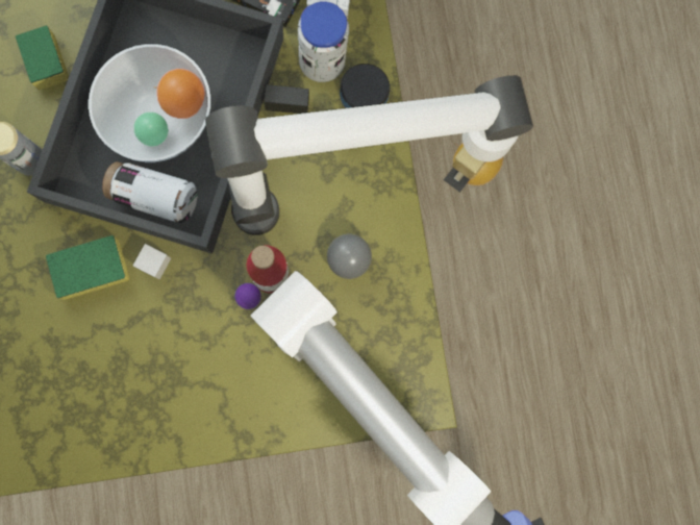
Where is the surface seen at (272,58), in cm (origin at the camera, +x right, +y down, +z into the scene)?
(-13.0, -34.2, 122.5)

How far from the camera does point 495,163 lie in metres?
1.159

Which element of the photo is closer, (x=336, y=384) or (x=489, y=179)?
(x=336, y=384)

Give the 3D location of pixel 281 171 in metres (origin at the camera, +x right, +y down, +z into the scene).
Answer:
(-0.117, -0.156, 1.247)

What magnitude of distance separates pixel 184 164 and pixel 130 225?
0.485 ft

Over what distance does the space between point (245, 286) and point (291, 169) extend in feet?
0.726

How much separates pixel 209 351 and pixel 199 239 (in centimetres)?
19.1

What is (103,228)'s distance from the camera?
1.217 m

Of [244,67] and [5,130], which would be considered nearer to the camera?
[5,130]

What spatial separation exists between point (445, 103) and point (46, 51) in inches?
28.24

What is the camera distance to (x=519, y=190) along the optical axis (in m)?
2.159

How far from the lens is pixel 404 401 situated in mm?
1208

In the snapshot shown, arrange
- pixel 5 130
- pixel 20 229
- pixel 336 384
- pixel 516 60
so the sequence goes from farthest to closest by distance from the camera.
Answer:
pixel 516 60 → pixel 20 229 → pixel 5 130 → pixel 336 384

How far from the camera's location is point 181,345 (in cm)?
119.9

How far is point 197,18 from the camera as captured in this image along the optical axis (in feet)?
4.157

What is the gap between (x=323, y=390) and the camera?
3.945 ft

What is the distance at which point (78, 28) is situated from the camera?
1.260 m
